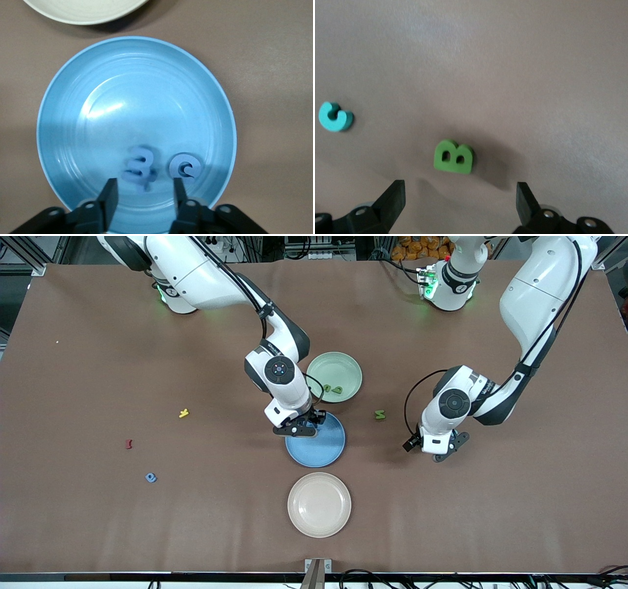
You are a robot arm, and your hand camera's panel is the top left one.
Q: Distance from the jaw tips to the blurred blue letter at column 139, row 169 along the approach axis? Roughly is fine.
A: Roughly 4 cm
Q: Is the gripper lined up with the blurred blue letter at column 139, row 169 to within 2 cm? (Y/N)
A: Y
